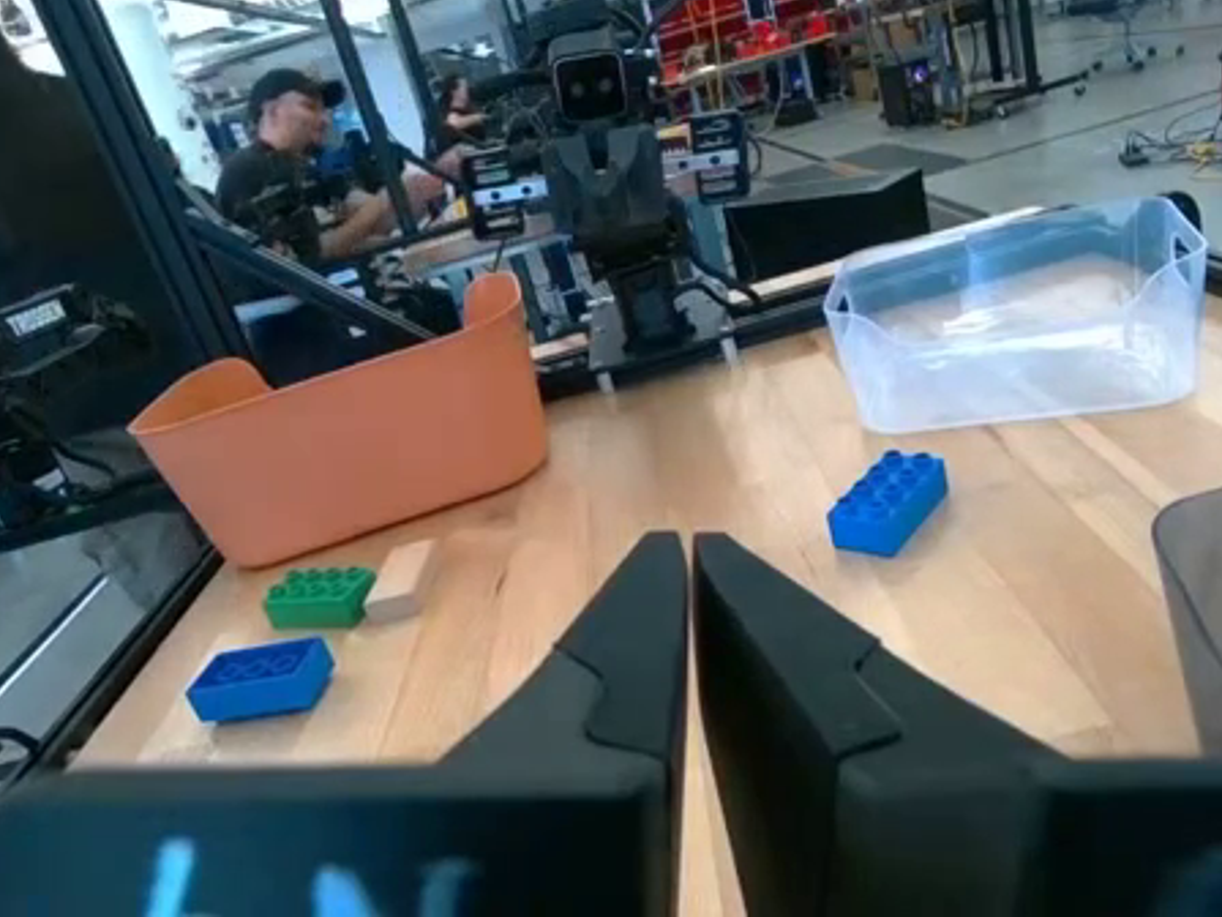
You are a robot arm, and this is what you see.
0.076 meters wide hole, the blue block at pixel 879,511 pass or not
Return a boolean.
True
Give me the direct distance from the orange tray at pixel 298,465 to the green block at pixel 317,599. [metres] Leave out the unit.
0.107
